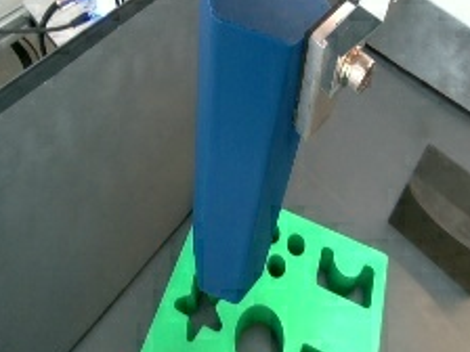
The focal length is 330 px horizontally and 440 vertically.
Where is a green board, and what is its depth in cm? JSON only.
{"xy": [319, 294], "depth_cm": 36.5}
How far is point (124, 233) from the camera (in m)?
0.41
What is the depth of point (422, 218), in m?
0.41
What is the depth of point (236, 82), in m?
0.12
